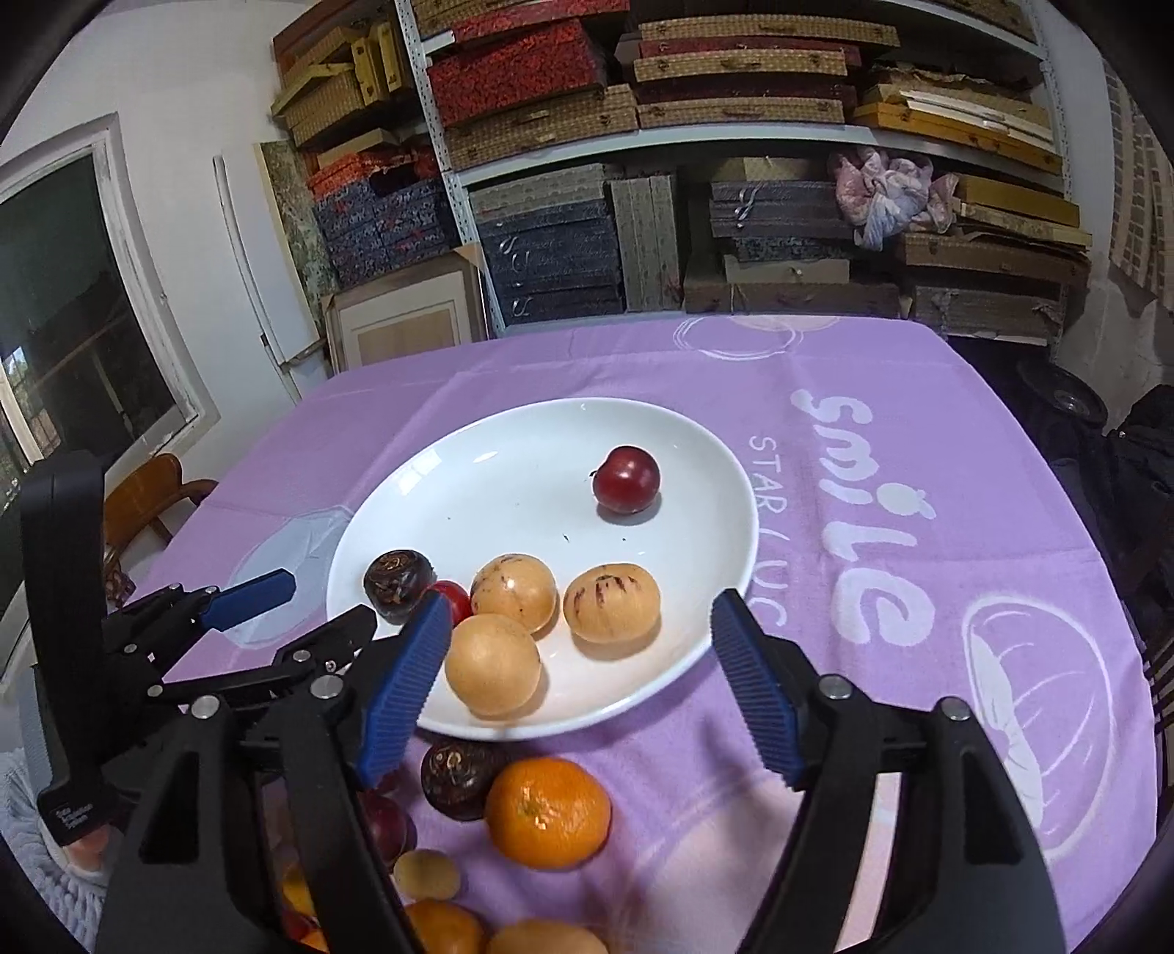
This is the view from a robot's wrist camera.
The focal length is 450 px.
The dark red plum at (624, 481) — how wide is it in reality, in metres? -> 0.042 metres
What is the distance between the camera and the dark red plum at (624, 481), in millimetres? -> 255 millimetres
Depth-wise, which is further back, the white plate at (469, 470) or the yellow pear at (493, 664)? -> the white plate
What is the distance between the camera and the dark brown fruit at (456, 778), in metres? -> 0.153 metres
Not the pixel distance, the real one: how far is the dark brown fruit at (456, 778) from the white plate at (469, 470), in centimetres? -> 22.7 centimetres
